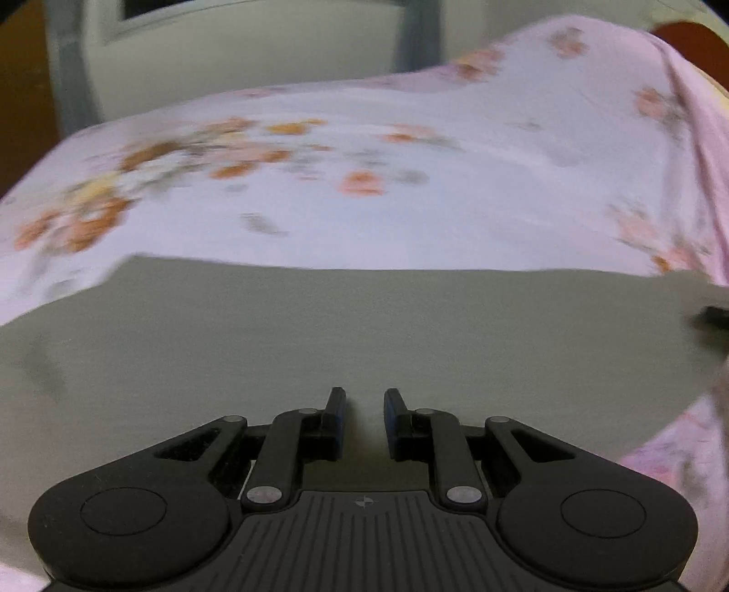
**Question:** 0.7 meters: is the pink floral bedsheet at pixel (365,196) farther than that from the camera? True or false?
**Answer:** False

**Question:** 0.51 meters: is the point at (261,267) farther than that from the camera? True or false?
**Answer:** False

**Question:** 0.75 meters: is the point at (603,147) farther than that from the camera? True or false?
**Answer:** False

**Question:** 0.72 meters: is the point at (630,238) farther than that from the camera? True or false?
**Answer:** False

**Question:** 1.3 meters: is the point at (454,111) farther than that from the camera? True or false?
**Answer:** False

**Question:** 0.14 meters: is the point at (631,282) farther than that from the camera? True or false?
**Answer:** True

